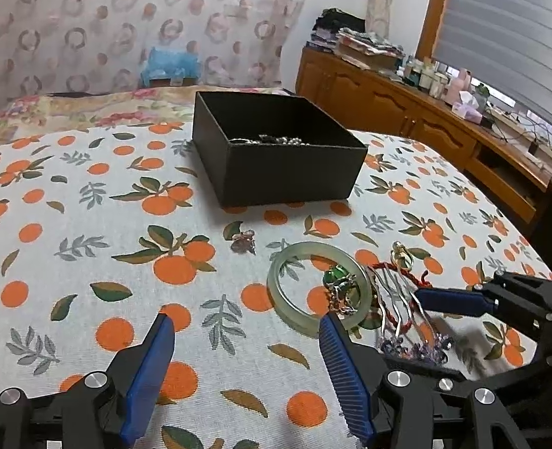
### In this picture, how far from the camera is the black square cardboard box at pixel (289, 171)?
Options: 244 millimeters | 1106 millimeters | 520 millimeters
244 millimeters

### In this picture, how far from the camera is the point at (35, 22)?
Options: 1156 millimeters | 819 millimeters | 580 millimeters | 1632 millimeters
1156 millimeters

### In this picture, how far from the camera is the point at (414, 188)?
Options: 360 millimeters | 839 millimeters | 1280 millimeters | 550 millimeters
360 millimeters

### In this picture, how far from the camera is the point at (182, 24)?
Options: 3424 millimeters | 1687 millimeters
1687 millimeters

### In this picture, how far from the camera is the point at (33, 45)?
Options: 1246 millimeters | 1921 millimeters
1246 millimeters

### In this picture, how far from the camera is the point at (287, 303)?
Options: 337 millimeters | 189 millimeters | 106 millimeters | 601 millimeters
189 millimeters

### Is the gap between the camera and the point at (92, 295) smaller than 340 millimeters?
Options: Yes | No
Yes

